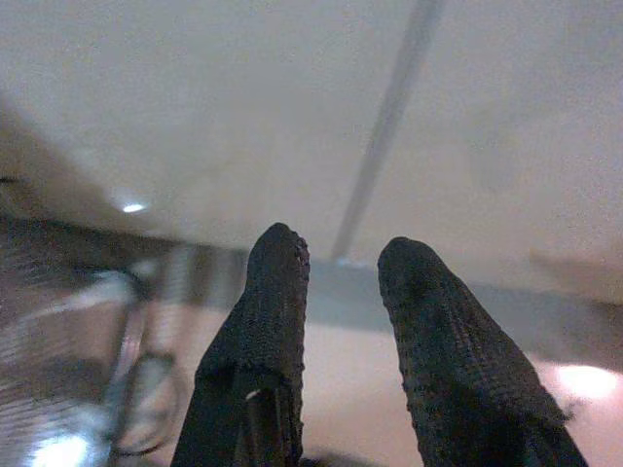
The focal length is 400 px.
What's the z-distance of point 202,149 from the camera? Use inches.

In this image, the depth of point 202,149 is roughly 14.2 inches.

Compute the depth of point 422,37 in camera coordinates. Use inches.

Along the camera's viewing axis, point 422,37 is 8.0 inches out.

How much further from the lens than point 473,162 is point 512,257? Use inches.

Along the depth axis, point 512,257 lies beyond point 473,162 by 6.7 inches.

